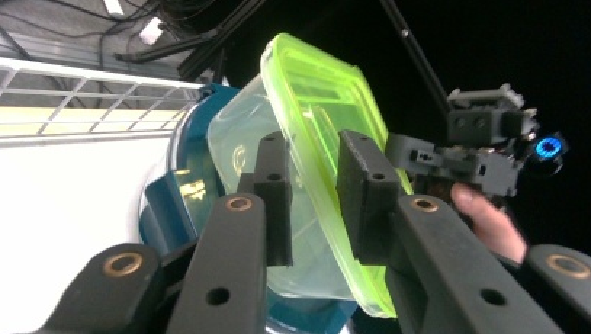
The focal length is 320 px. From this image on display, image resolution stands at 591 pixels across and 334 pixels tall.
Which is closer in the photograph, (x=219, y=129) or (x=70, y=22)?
(x=219, y=129)

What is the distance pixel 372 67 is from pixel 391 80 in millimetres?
87

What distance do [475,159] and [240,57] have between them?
135.4 cm

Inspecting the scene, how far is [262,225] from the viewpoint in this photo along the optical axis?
0.219 feet

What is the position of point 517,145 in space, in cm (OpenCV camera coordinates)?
(19.1, -1.8, 27.1)

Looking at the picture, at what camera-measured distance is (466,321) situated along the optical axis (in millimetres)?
44

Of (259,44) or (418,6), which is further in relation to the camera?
(259,44)

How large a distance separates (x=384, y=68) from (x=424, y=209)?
3.791 feet

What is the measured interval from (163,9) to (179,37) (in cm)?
17.3

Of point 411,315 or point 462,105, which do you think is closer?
point 411,315

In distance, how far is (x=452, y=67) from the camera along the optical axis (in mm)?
1066

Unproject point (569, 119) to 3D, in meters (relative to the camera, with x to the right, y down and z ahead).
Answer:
(0.822, -0.141, 0.941)

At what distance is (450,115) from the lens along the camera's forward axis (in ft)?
0.98

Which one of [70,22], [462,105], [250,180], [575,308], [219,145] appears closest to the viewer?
[575,308]

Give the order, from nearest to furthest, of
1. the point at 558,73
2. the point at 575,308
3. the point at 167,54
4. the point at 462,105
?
1. the point at 575,308
2. the point at 462,105
3. the point at 558,73
4. the point at 167,54

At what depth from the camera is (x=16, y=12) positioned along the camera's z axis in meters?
1.08

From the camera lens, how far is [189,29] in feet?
5.00

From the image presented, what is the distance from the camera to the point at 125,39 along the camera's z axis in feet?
4.68

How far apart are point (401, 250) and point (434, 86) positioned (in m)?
1.10

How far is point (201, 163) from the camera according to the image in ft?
0.47

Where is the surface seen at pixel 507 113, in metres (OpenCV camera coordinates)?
(0.179, -0.045, 0.265)

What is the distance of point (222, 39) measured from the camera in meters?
1.40

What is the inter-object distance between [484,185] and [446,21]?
1.03 meters
